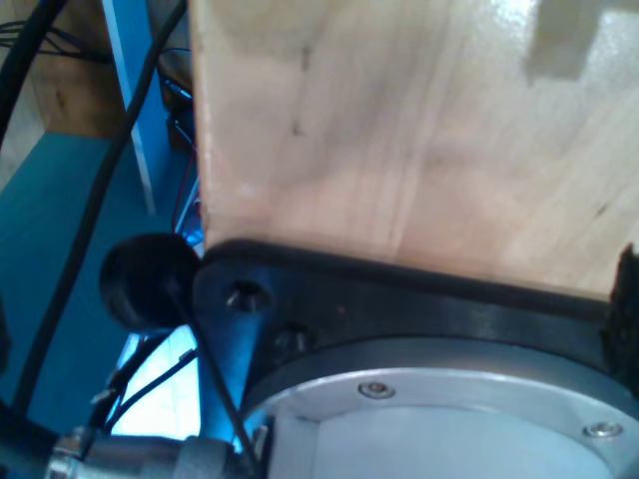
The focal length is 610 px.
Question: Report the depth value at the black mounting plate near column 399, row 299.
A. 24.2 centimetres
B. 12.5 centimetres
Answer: B. 12.5 centimetres

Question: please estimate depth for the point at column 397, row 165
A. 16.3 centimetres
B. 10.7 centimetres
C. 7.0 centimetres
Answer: B. 10.7 centimetres

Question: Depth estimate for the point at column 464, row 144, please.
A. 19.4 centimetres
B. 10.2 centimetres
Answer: B. 10.2 centimetres

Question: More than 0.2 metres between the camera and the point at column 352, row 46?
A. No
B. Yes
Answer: A. No

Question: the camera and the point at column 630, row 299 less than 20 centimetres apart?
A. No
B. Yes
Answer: B. Yes

